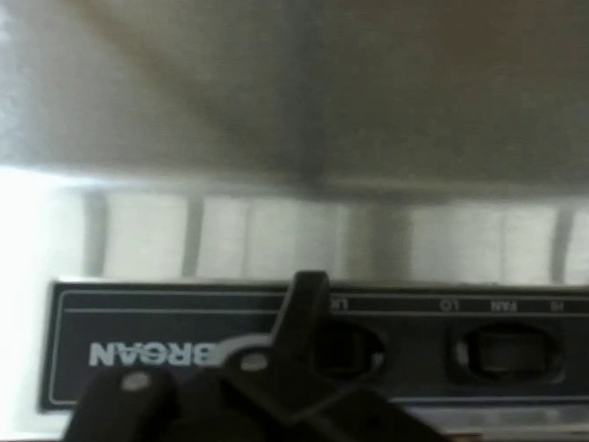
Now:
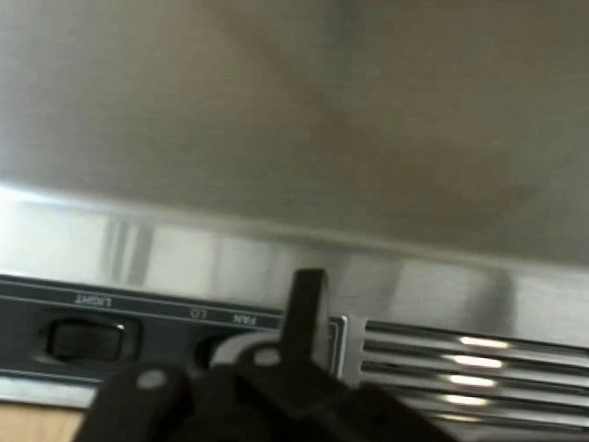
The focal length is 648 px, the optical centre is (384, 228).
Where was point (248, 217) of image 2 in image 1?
[490, 182]
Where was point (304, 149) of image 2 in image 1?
out of view
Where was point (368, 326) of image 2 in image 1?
out of view
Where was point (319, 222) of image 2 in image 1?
[575, 178]
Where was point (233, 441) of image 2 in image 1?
on the gripper
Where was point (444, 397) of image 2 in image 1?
out of view
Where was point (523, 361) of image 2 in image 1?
out of view
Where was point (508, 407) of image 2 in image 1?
out of view
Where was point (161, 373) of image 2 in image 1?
on the gripper
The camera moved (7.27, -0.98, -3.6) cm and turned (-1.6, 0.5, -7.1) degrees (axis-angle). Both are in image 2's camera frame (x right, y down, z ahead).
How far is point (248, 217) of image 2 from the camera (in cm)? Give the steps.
Match in image 1: (490, 182)
Lens distortion: small
Without the rotation = (490, 182) rotated by (1.6, -0.5, 7.1) degrees = (490, 177)
Disparity in x = 490 - 248 = 242 px
Pixels from centre = 490 - 384 = 106 px
Depth = (focal length * move right - pixels from centre * move ahead) / disparity = (648 * 7.27 - 106 * (-3.6)) / 242 = (4710.96 - (-381.6)) / 242 = 5092.56 / 242 = 21.0 cm
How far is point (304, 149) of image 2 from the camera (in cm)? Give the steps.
Match in image 1: out of view, so can't triangulate
Estimated depth ~ 17.7 cm
